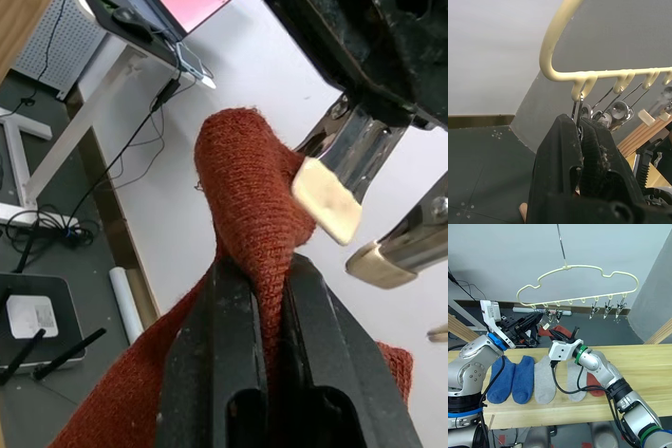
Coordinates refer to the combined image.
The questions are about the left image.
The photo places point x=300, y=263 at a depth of 8.1cm.
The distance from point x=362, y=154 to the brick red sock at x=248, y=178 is 4.3cm.
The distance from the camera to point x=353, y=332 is 6.8cm.
